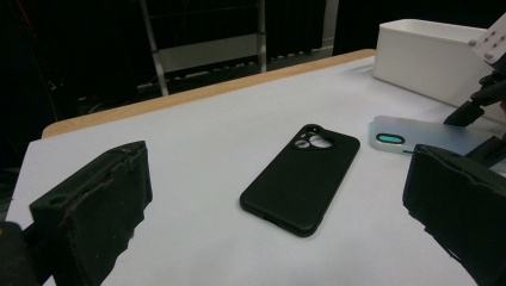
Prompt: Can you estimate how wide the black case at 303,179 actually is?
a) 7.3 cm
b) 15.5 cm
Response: a) 7.3 cm

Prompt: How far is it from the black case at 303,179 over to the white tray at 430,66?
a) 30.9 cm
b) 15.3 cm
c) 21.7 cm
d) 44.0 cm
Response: a) 30.9 cm

